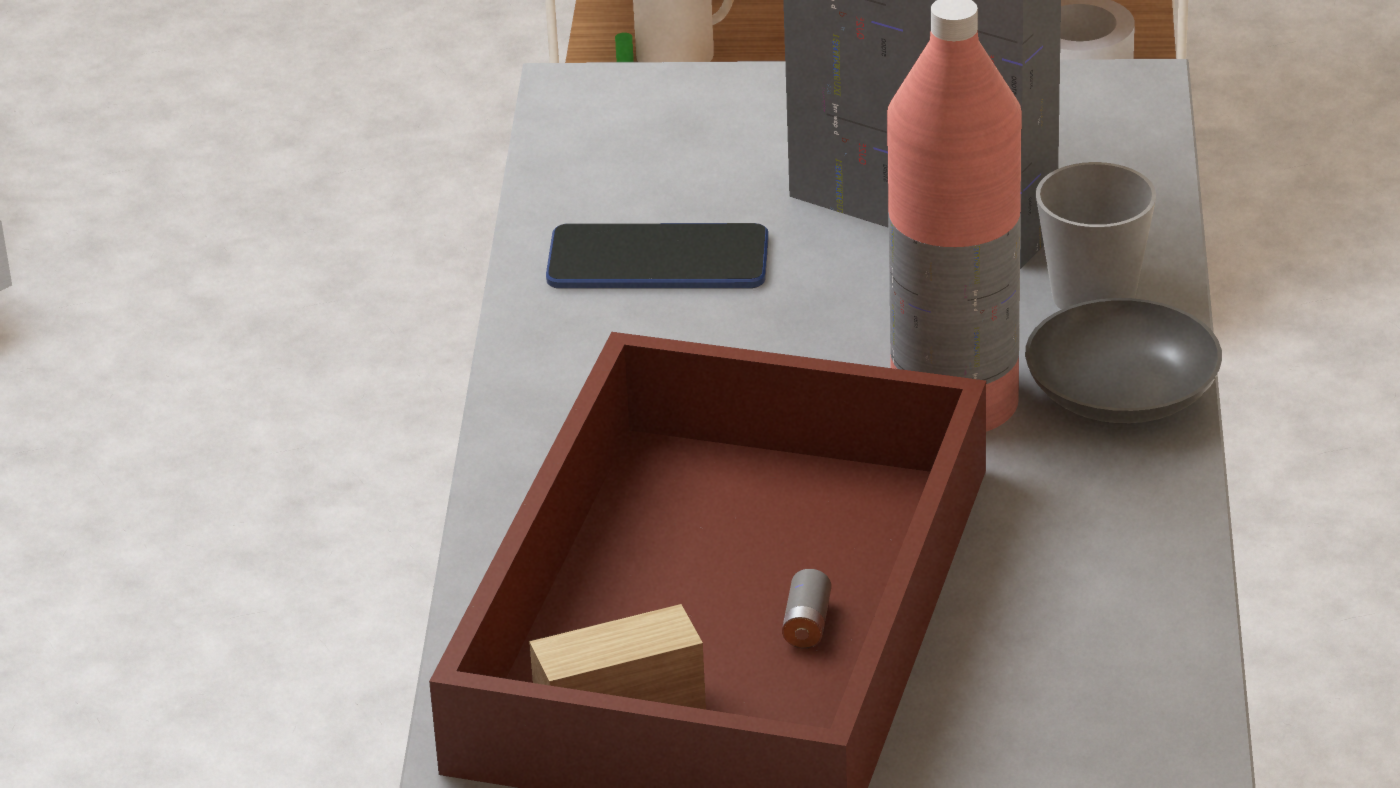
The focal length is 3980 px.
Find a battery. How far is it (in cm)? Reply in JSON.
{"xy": [806, 608], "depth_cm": 252.2}
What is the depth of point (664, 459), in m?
2.700
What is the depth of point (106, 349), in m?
4.340
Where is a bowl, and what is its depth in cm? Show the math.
Pixel: (1123, 359)
Endpoints: (1026, 360), (1221, 360)
Size in the image = 1221 - 1026 = 195 px
Physical size ~ 13.4 cm
Depth = focal length * physical size / size in the image = 3980 * 13.4 / 195 = 273.5 cm
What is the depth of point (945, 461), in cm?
256.6
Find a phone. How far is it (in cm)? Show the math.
Pixel: (657, 256)
Endpoints: (549, 256), (766, 256)
Size in the image = 766 - 549 = 217 px
Physical size ~ 15.8 cm
Depth = focal length * physical size / size in the image = 3980 * 15.8 / 217 = 289.8 cm
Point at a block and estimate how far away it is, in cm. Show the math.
Pixel: (628, 659)
Endpoints: (531, 665), (702, 656)
Size in the image = sqrt((702 - 531)**2 + (665 - 656)**2) = 171 px
Physical size ~ 10.6 cm
Depth = focal length * physical size / size in the image = 3980 * 10.6 / 171 = 246.7 cm
